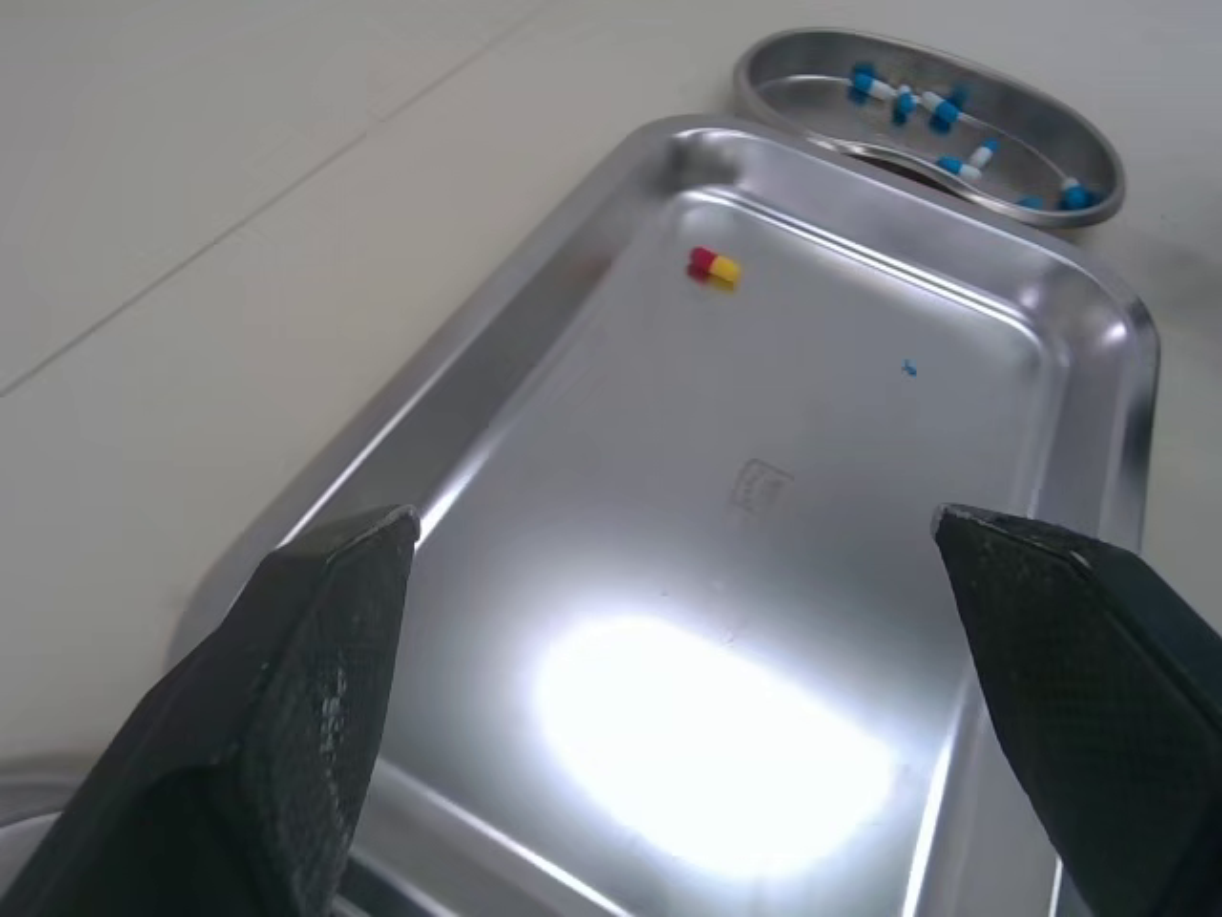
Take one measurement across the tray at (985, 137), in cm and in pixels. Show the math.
Actual size: about 17.7 cm
Edge pixels: (751, 50), (1123, 189)
Size in the image = sqrt((1123 - 751)^2 + (189 - 50)^2) = 397 px
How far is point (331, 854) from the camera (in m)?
0.067
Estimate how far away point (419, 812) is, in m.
0.172
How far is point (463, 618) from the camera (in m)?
0.202
